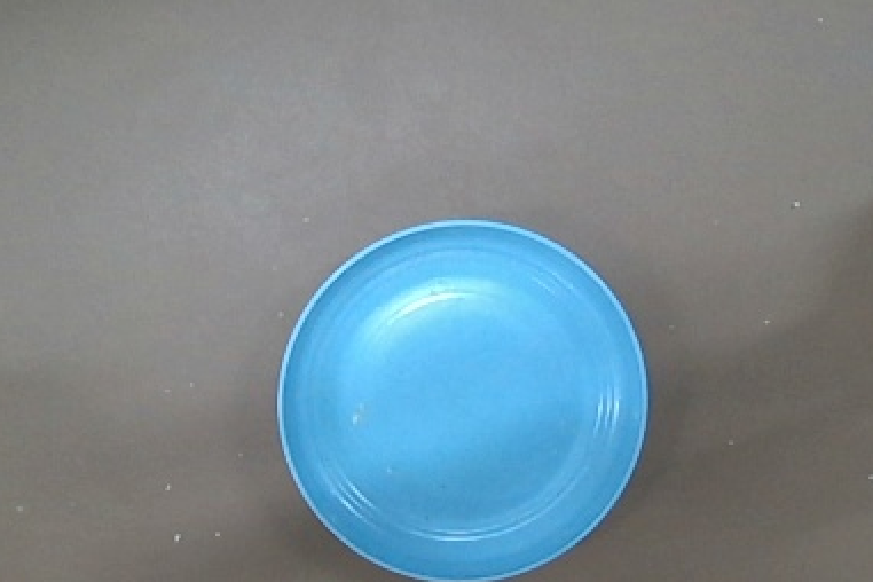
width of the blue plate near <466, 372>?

Roughly 198 millimetres

